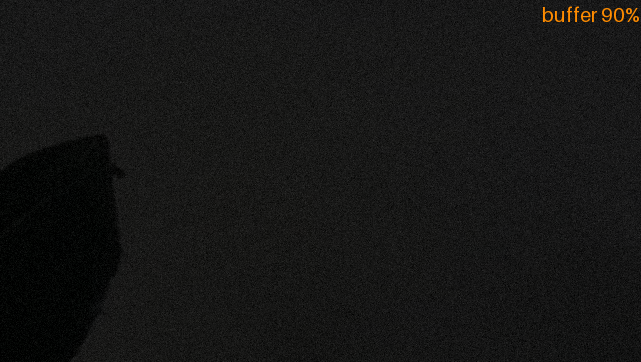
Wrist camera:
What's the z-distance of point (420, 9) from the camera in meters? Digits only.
0.25

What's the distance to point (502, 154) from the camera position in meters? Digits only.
0.20

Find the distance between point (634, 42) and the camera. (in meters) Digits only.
0.22

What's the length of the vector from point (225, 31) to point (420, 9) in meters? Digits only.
0.09

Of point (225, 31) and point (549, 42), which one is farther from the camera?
point (225, 31)

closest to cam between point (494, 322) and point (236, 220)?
point (494, 322)

